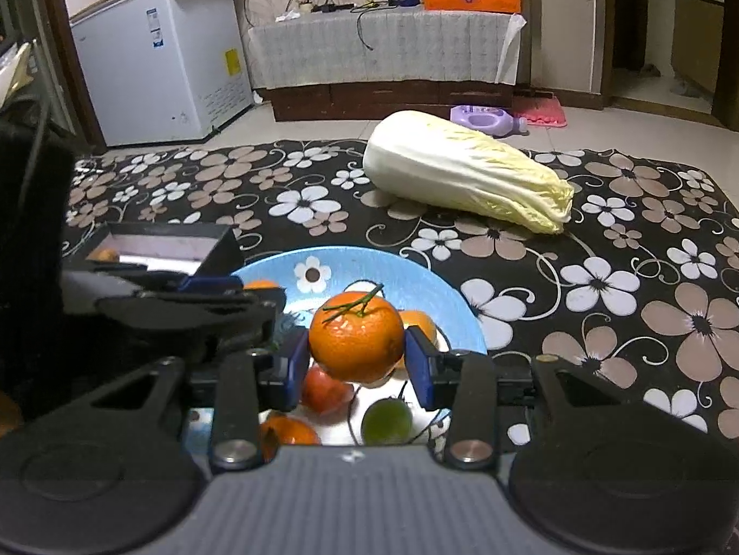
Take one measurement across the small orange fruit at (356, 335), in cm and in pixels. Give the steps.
Physical size ~ 3.1 cm
Edge pixels: (352, 381), (361, 293)
Apparent size = sqrt((361 - 352)**2 + (381 - 293)**2) = 88 px
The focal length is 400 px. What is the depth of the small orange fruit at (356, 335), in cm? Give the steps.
Depth = focal length * physical size / apparent size = 400 * 3.1 / 88 = 14.1 cm
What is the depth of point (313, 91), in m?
1.825
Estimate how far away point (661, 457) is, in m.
0.043
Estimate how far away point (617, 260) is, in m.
0.297
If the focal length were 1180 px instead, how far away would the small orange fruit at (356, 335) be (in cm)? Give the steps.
Depth = focal length * physical size / apparent size = 1180 * 3.1 / 88 = 41.6 cm
